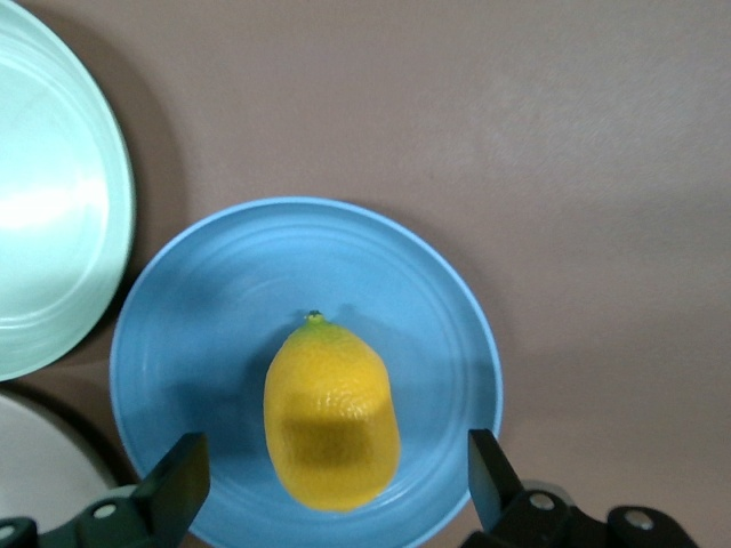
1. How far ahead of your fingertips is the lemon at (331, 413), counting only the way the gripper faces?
0.013 m
